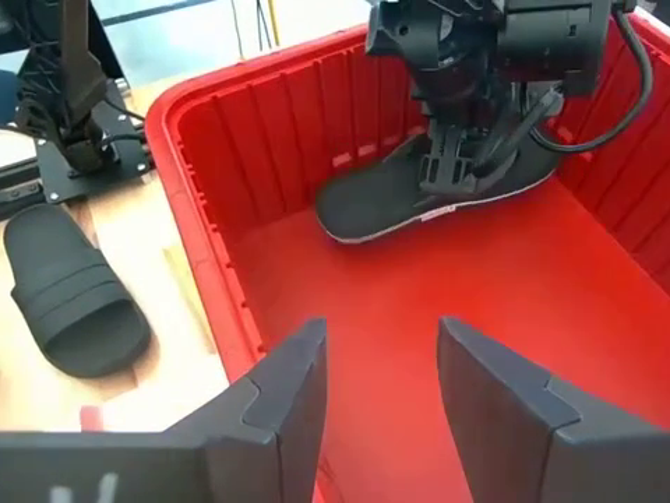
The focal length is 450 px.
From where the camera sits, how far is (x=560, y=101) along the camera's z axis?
0.371 m

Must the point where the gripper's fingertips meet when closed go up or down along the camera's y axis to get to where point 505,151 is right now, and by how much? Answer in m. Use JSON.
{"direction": "up", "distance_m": 0.107}

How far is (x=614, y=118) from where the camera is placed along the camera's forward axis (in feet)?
1.434

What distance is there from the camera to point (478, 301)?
47.0cm

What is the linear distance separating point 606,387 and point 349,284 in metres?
0.266

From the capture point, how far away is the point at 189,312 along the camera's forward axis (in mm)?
496

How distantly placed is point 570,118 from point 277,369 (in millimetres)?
523

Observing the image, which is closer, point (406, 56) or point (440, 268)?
point (406, 56)

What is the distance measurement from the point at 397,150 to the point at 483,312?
20.1 cm

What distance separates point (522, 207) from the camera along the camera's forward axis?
531 millimetres

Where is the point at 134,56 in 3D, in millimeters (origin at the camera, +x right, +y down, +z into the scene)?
(-969, -943, 2207)

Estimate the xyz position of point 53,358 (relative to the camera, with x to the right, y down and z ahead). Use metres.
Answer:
(-0.273, 0.104, 0.442)

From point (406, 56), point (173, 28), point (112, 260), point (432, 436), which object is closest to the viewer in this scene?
point (406, 56)

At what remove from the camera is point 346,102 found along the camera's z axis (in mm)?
457

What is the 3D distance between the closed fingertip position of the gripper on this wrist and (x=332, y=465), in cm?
32.8

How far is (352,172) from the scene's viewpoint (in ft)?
1.724

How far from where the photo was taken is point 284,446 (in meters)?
0.060

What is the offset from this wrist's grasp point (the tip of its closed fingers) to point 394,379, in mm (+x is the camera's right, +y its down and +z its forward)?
(44, 102, 321)

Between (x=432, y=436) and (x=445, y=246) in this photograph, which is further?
(x=445, y=246)

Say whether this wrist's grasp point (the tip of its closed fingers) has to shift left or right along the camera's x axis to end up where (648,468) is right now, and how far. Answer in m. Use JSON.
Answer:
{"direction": "right", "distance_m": 0.017}

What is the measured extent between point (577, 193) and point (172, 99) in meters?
0.449

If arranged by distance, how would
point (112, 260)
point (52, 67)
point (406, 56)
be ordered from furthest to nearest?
1. point (112, 260)
2. point (52, 67)
3. point (406, 56)

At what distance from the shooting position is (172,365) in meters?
0.463

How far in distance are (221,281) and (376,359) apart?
0.688 ft

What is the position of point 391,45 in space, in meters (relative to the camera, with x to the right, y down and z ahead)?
(0.039, -0.141, 0.309)

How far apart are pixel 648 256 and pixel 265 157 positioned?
0.409 metres

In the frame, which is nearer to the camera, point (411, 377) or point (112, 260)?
point (411, 377)
